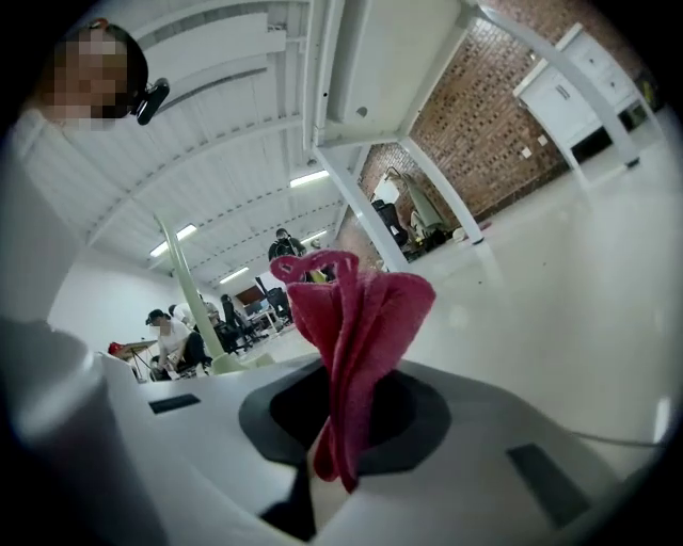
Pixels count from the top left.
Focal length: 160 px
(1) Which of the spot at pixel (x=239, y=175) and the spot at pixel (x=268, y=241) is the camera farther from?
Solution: The spot at pixel (x=268, y=241) lies farther out.
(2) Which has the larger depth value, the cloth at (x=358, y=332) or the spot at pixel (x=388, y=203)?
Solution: The spot at pixel (x=388, y=203) lies farther out.
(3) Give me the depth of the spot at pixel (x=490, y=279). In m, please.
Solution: Approximately 0.27 m.
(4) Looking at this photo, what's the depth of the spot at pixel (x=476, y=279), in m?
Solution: I'd say 0.31 m.
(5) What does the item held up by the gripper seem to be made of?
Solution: It seems to be made of a soft, fuzzy fabric.
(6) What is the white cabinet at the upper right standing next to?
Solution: A brick wall
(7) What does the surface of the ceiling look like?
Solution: The ceiling is white with ridged, corrugated panels.
